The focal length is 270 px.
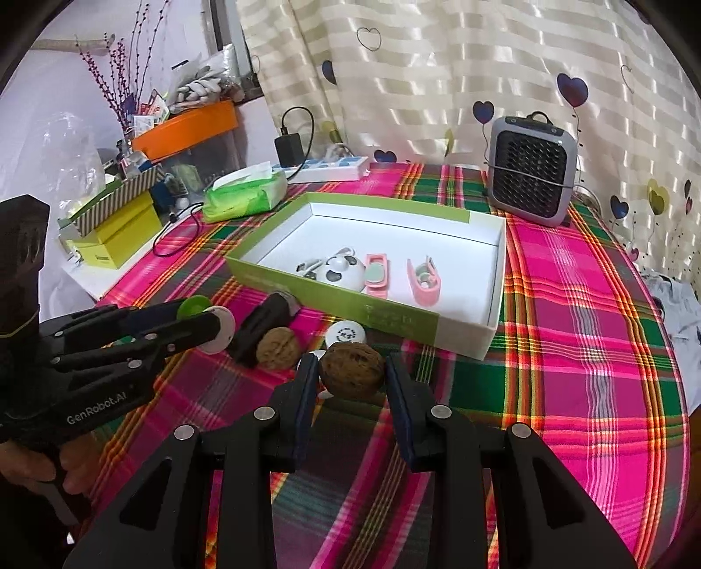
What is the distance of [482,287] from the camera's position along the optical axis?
0.214m

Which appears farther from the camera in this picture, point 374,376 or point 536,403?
point 536,403

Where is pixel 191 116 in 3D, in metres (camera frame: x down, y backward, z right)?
(-0.362, -0.391, -0.322)

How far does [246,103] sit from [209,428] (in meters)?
0.678

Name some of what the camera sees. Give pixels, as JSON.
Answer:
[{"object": "white mushroom-shaped knob", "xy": [316, 356]}]

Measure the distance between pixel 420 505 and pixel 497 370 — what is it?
0.101 m

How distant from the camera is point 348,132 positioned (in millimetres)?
476

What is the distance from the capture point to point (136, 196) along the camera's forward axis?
0.379 meters

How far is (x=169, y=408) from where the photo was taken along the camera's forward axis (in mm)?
165

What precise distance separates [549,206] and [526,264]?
103 mm

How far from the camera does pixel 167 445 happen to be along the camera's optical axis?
0.181 ft

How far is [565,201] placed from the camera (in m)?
0.236

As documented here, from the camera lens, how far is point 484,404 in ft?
0.468

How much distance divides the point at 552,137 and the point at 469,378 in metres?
0.282

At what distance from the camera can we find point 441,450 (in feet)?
0.211

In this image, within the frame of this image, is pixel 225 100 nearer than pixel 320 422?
No

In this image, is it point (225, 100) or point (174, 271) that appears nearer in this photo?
point (174, 271)

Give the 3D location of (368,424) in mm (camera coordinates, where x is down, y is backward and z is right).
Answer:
(79, -148, 11)
